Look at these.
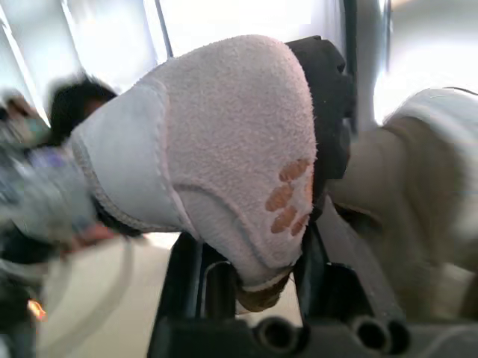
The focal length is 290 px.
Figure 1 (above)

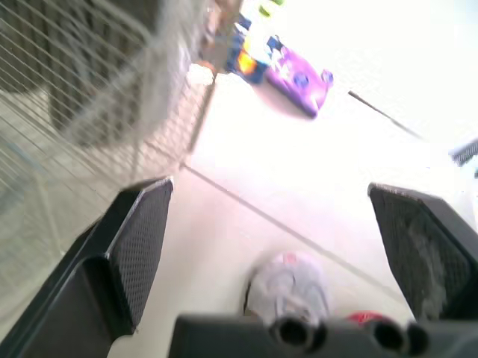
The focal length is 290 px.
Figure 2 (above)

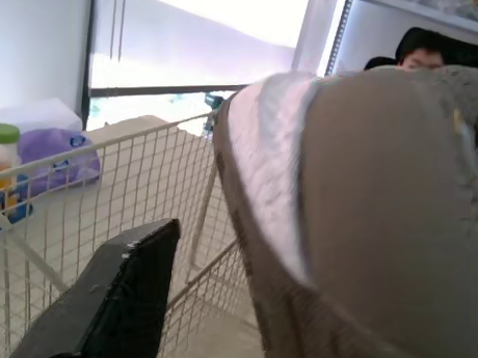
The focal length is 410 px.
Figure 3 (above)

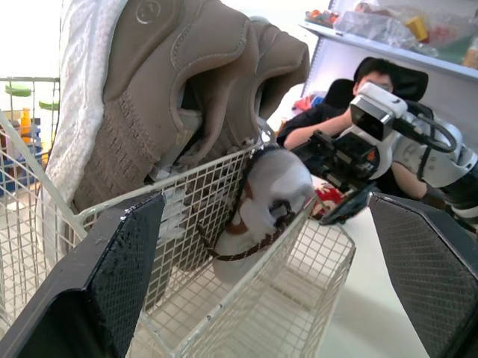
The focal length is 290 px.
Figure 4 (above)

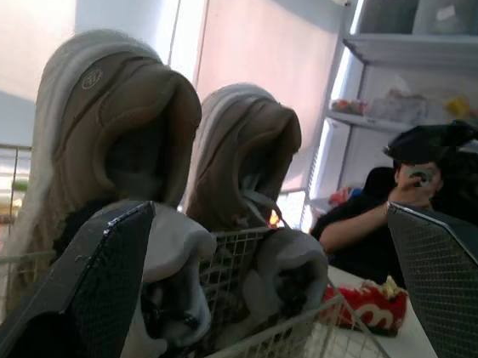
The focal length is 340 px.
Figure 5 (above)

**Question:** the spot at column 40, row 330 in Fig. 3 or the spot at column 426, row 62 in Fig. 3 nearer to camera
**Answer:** The spot at column 40, row 330 in Fig. 3

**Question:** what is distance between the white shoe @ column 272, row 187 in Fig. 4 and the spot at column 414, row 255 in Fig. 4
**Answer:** 19.5 centimeters

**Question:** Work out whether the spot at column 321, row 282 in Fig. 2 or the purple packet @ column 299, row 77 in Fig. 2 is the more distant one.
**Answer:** The purple packet @ column 299, row 77 in Fig. 2

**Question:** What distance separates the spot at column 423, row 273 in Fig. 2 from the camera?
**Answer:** 7.0 centimeters

